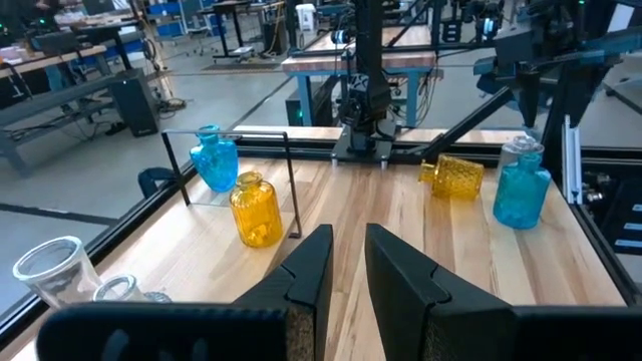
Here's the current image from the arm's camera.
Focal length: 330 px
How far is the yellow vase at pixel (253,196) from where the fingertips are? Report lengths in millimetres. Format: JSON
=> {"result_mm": 326}
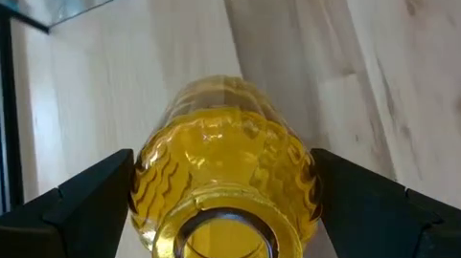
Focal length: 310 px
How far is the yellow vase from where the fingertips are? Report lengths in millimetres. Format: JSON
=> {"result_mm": 28}
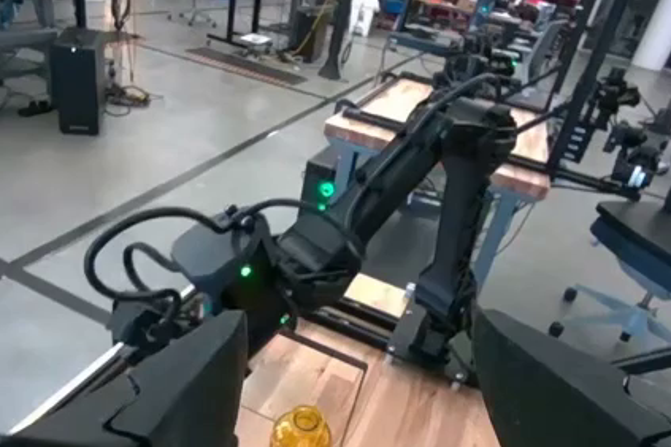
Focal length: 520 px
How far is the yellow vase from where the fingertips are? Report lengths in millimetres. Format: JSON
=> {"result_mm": 425}
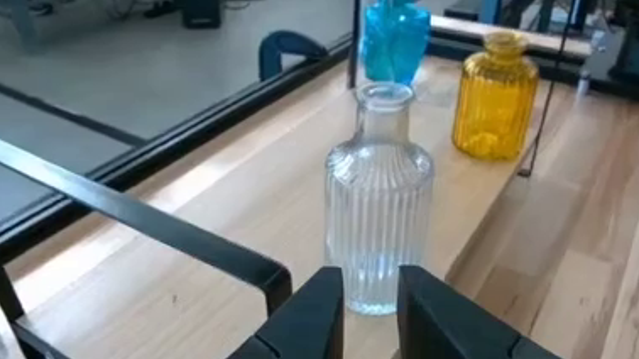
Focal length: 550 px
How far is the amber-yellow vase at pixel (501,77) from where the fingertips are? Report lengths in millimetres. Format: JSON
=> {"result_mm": 371}
